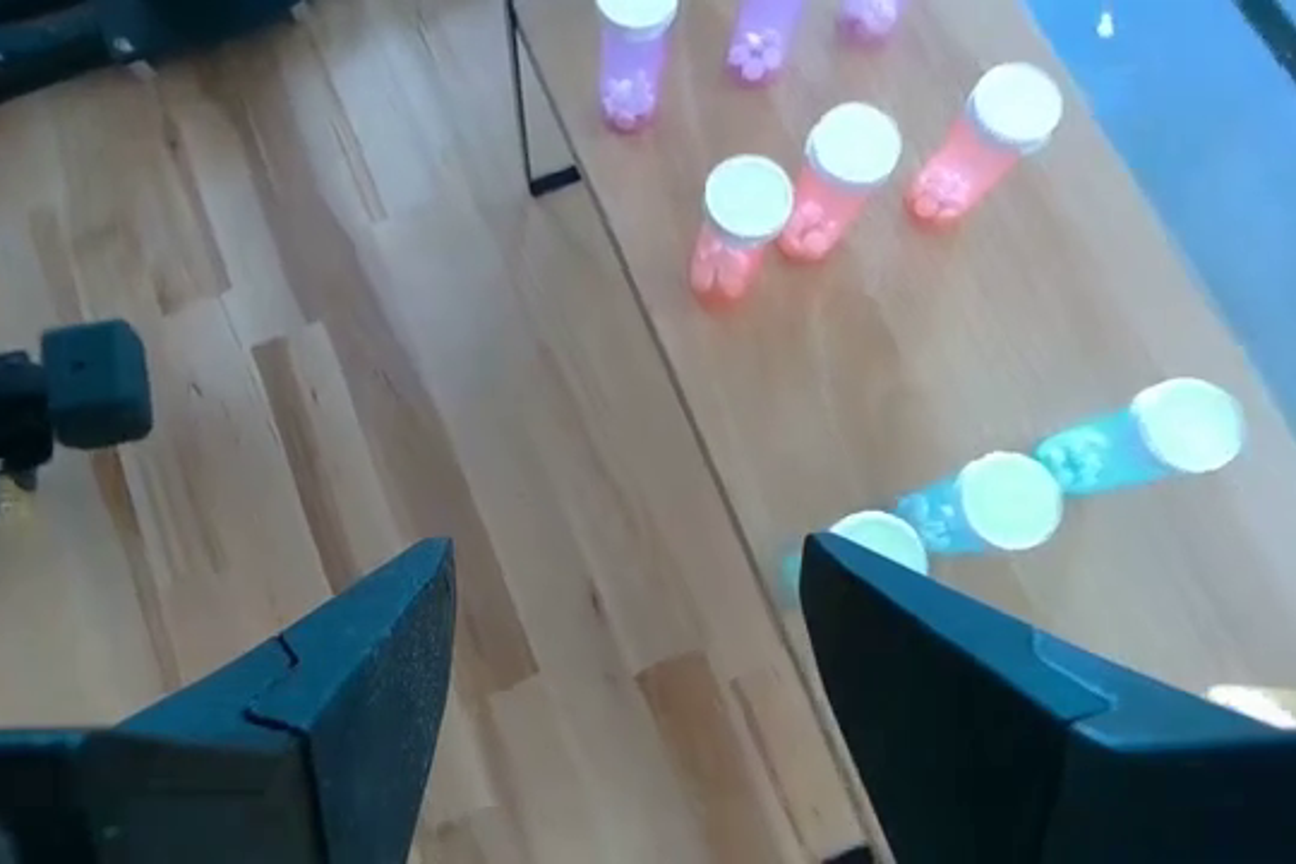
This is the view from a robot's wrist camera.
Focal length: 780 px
(1) To set a sponge in the same half of the image as the white cap seen at (1189, 418), should the robot put it in the right or left half? Answer in JSON.
Solution: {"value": "right"}
(2) In a top-bottom mirrored copy of this photo, which side shows the pink bottle seen at (1002, 130), left or right? Answer in JSON.
Solution: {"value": "right"}
(3) Rotating the image by a half turn, which half holds the pink bottle seen at (1002, 130), right or left? Answer in JSON.
Solution: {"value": "left"}
